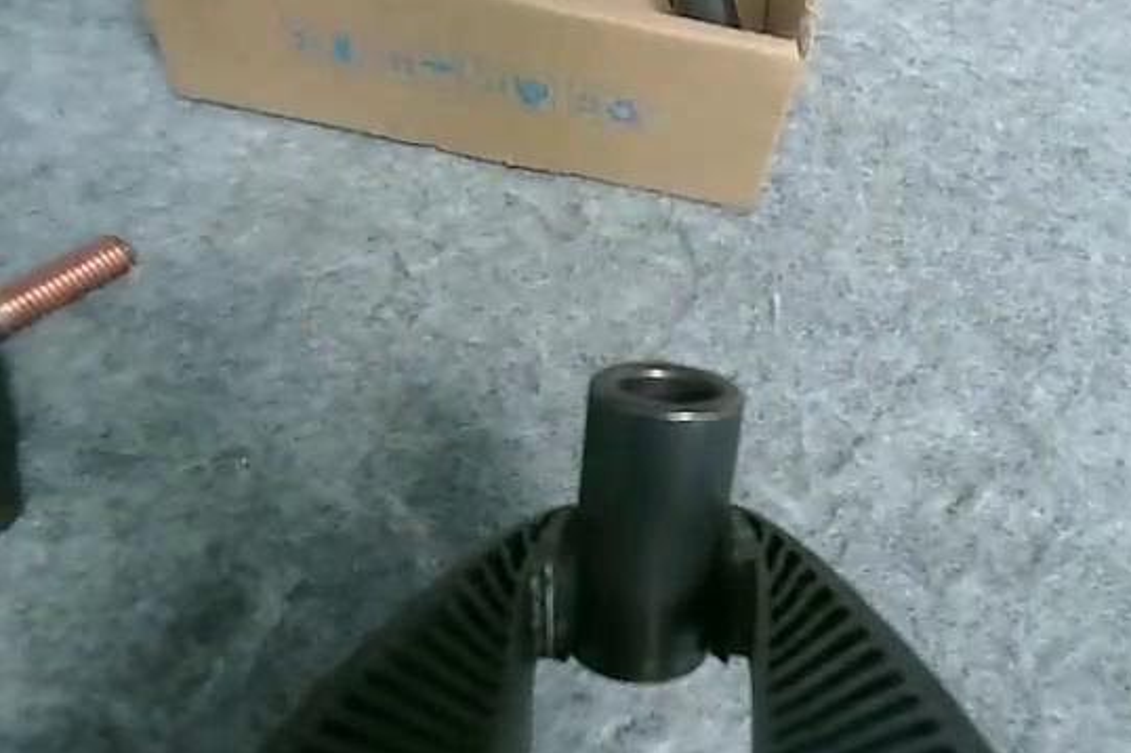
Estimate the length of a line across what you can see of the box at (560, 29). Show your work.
Physical size ~ 15.4 cm
Edge pixels: (152, 29), (810, 29)
Apparent size = 810 - 152 = 658 px
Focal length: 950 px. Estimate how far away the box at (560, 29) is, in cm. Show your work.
Distance from the camera = focal length * physical size / apparent size = 950 * 15.4 / 658 = 22.2 cm
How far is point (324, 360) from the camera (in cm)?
20.5
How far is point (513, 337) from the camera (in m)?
0.216
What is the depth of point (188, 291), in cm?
21.0
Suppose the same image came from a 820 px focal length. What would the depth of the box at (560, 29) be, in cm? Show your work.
Distance from the camera = focal length * physical size / apparent size = 820 * 15.4 / 658 = 19.2 cm
